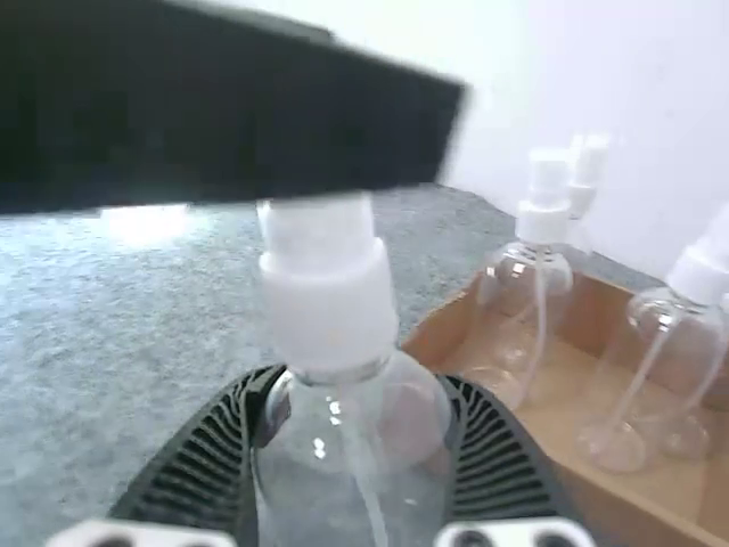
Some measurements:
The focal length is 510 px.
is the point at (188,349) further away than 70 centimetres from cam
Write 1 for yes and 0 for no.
0
